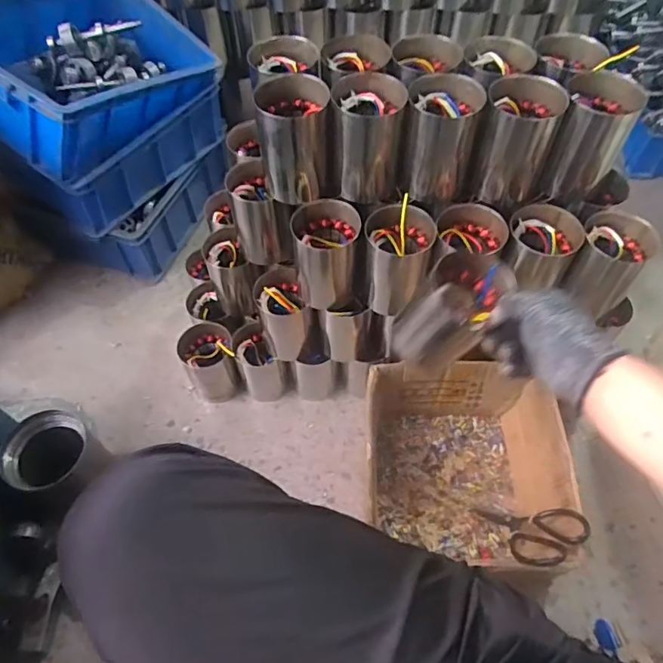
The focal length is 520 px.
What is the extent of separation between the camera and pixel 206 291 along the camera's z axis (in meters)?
0.996

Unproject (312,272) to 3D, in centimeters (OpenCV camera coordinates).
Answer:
(-2.7, -8.2, 73.5)

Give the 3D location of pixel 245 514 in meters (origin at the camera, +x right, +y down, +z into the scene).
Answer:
(-0.068, 0.144, 0.411)

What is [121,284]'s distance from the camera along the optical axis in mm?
1135

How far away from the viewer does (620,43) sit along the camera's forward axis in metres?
1.345

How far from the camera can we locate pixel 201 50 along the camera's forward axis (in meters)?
1.079

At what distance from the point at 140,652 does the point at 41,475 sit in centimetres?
57.0

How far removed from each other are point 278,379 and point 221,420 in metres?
0.130

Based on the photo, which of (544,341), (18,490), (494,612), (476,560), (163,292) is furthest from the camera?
(163,292)

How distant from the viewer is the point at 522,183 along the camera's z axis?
2.307 ft

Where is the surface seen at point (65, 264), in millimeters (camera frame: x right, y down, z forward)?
(-590, -148, 1157)

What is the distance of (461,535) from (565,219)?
1.650ft

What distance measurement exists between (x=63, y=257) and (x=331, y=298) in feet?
2.344

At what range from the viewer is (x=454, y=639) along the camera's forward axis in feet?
1.264

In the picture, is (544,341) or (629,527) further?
(629,527)

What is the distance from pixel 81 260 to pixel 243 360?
0.512m

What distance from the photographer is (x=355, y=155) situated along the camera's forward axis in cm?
67.7

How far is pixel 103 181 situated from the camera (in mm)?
939

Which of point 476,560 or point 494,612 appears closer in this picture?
point 494,612

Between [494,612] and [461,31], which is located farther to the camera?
[461,31]

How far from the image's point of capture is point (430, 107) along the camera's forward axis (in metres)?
0.665

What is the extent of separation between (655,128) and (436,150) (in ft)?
2.774

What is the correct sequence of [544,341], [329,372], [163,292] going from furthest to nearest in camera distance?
[163,292] → [329,372] → [544,341]
